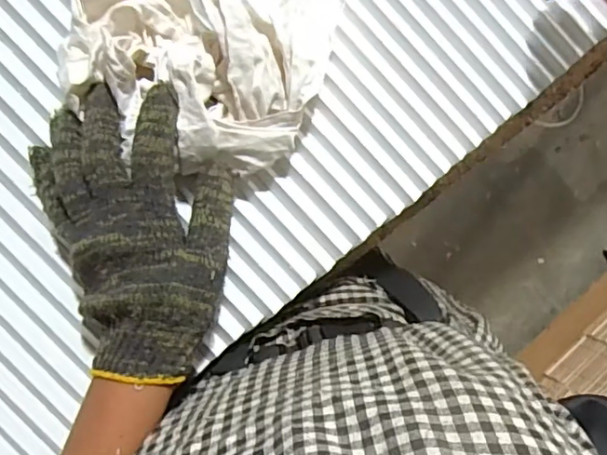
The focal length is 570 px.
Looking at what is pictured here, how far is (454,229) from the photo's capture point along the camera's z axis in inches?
51.53

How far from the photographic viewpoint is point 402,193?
409 millimetres

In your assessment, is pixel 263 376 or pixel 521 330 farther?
pixel 521 330

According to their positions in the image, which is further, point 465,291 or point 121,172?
point 465,291

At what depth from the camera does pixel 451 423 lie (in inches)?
8.88

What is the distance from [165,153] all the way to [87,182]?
0.052 metres

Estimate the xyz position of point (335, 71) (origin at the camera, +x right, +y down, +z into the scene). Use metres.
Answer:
(0.023, -0.110, 0.402)

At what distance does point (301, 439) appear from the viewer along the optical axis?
233 mm

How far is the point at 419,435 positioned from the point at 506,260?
1.189 m

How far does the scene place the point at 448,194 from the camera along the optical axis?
1.302 m

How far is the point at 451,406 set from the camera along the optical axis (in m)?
0.234

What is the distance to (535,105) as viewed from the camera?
0.522 metres

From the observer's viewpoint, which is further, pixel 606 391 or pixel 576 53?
pixel 606 391

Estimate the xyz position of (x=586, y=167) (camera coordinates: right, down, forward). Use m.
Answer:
(0.664, -0.142, 1.320)

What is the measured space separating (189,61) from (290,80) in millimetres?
63

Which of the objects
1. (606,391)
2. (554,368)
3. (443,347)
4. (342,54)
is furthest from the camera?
(554,368)

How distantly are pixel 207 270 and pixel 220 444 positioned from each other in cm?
11.4

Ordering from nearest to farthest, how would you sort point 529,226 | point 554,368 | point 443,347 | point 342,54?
1. point 443,347
2. point 342,54
3. point 554,368
4. point 529,226

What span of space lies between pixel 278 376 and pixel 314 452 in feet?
0.317

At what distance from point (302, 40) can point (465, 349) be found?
21.1 centimetres

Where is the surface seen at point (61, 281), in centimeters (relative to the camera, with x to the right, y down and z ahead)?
(-16.1, 3.6, 38.8)

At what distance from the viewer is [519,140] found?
4.288ft

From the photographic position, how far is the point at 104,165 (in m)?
0.343
